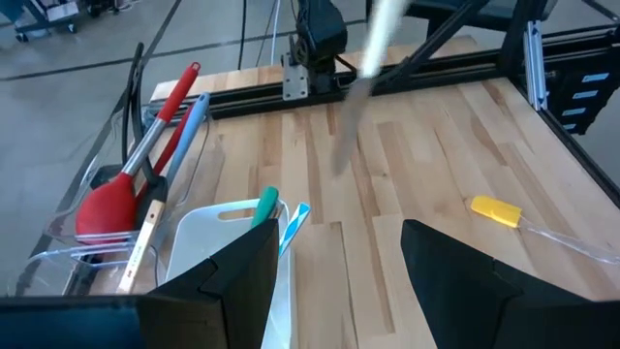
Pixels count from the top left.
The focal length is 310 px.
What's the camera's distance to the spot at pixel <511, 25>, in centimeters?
roughly 55.6 cm
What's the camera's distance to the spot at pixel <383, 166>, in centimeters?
roughly 50.7 cm
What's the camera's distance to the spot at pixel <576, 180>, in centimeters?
roughly 44.1 cm
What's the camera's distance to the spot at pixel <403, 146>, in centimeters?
roughly 52.9 cm
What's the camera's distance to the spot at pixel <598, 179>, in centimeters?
roughly 43.6 cm
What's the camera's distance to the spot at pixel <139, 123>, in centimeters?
roughly 49.9 cm
